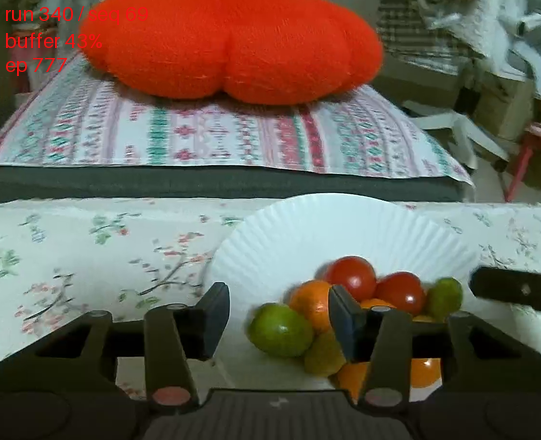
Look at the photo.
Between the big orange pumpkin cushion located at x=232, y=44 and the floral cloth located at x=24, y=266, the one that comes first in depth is the floral cloth.
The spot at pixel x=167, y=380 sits 6.7 cm from the camera.
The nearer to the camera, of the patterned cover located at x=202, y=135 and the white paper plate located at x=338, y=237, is the white paper plate.
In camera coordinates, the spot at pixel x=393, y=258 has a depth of 27.6 cm.
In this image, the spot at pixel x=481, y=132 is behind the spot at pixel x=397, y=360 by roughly 121.4 cm.
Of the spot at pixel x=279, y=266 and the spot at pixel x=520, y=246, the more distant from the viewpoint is the spot at pixel x=520, y=246.
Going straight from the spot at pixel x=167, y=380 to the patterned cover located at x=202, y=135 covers 28.0 cm.
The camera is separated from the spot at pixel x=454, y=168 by 38.7 cm.
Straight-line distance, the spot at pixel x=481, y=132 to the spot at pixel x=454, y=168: 115.4 cm.
